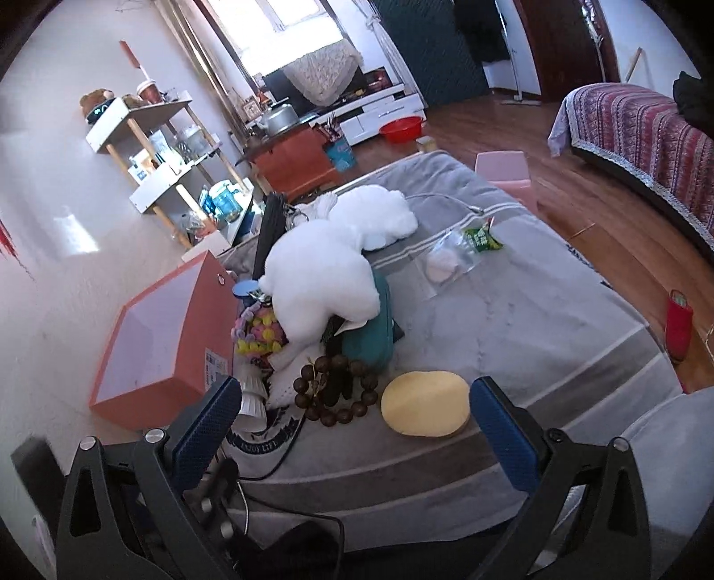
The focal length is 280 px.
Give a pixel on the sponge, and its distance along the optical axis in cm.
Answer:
(424, 410), 25.4 cm

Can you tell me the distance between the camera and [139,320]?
49.4 centimetres

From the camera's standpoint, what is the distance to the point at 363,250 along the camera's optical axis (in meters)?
0.483

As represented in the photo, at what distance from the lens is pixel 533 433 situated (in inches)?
2.49

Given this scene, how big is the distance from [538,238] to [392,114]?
2.162 m

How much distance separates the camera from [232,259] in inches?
26.74

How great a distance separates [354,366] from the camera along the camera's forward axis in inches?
11.43

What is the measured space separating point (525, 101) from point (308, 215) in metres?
2.521

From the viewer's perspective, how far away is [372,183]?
2.075 feet

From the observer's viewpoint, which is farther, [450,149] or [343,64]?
[343,64]

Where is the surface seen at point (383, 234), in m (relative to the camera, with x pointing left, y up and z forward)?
(-0.051, 0.095, 0.422)

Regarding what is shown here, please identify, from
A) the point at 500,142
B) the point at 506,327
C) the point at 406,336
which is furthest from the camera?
the point at 500,142

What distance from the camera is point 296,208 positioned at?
1.399ft

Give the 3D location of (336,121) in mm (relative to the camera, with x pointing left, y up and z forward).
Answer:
(115, 1334, 1805)

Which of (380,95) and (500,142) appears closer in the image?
(500,142)

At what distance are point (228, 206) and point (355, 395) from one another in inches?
40.03

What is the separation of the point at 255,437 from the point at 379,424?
0.595 feet

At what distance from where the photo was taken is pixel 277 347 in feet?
1.206
